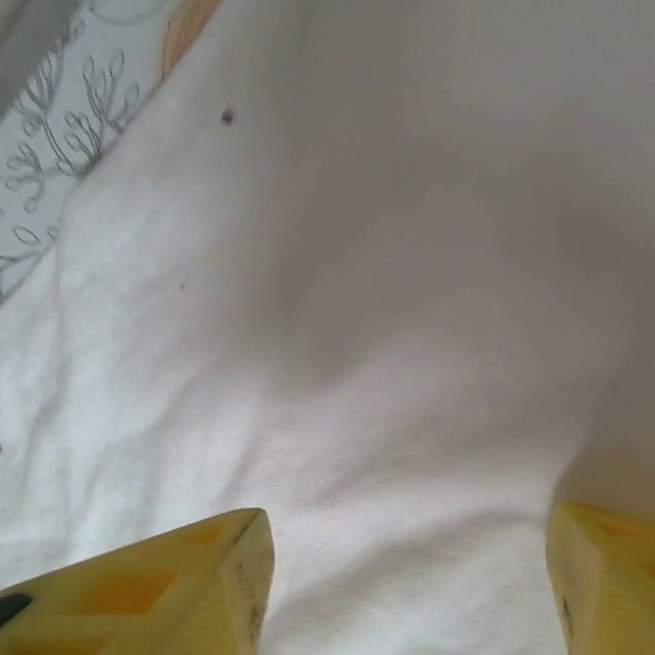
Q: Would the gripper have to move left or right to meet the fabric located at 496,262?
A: right
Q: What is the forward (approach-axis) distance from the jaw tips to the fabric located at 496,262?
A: 2.1 cm
